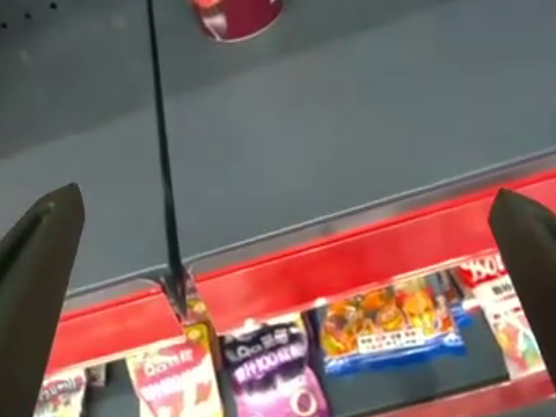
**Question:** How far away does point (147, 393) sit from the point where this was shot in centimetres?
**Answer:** 64.8 centimeters

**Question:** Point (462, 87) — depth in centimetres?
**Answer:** 31.0 centimeters

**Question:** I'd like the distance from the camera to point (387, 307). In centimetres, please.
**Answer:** 63.3 centimeters

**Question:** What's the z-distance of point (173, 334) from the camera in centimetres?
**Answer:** 30.1 centimeters

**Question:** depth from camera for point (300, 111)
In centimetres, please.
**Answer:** 33.1 centimeters

